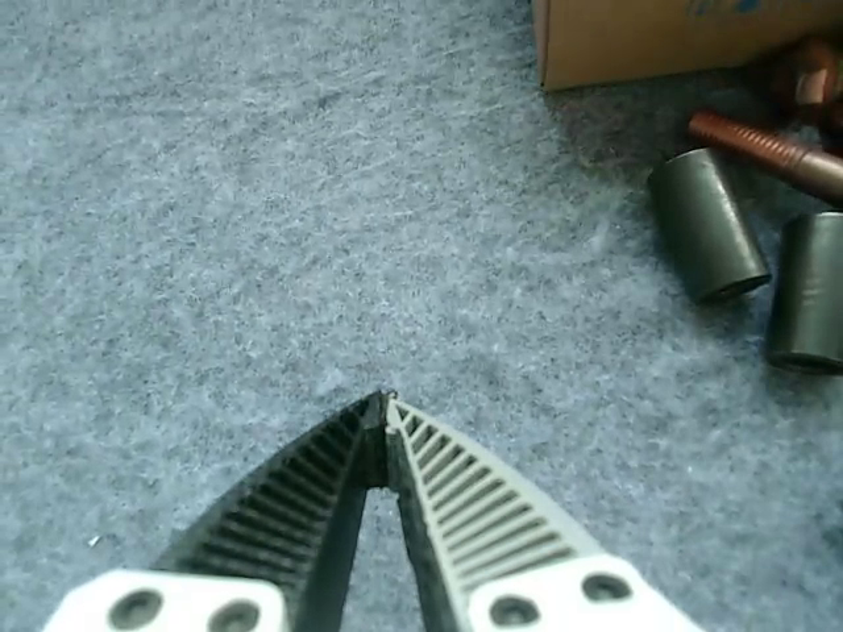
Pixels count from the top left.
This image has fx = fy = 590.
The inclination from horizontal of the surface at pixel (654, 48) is 87 deg.
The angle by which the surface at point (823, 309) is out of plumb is 76 deg.
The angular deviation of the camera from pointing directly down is 17 deg.
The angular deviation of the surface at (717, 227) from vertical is 88 deg.
